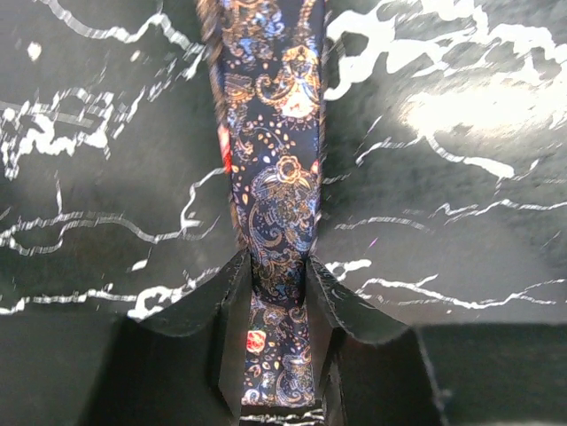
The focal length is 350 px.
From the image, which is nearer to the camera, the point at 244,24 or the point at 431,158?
the point at 244,24

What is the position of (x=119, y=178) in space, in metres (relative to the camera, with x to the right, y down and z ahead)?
(-0.074, -0.017, 0.154)

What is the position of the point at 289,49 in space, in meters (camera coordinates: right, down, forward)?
(0.001, -0.052, 0.108)

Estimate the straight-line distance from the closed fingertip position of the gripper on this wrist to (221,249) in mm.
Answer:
35

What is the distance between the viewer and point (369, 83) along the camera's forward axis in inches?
4.80

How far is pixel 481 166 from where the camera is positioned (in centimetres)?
13.3

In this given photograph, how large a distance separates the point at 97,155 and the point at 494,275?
0.610 feet

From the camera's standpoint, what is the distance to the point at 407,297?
6.70 inches

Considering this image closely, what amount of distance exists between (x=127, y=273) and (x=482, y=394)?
185 millimetres

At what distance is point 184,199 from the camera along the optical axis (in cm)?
15.5

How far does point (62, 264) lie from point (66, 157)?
2.65 inches

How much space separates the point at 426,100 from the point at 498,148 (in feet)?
0.111

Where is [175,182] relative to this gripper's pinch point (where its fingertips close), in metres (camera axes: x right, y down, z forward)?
(-0.046, -0.034, 0.002)

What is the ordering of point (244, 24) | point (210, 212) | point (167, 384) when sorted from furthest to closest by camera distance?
point (210, 212)
point (244, 24)
point (167, 384)

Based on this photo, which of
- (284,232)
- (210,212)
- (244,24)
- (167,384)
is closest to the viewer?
(167,384)

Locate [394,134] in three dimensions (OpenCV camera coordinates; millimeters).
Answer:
(41, -31, 130)

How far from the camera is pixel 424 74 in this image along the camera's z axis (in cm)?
11.8

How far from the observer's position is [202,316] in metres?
0.079

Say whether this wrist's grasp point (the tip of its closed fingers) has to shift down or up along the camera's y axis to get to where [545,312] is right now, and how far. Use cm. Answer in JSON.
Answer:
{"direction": "down", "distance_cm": 2.7}

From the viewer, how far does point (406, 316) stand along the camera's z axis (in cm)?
17.7

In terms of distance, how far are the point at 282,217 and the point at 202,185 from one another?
4.3 centimetres

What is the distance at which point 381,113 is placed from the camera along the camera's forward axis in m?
0.127

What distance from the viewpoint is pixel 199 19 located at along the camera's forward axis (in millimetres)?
117

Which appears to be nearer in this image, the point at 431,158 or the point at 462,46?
the point at 462,46

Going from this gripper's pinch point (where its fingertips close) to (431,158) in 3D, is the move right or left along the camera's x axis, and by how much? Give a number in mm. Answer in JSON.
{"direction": "right", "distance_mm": 59}

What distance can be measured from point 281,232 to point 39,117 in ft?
0.370

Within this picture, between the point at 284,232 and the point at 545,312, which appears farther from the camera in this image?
the point at 545,312
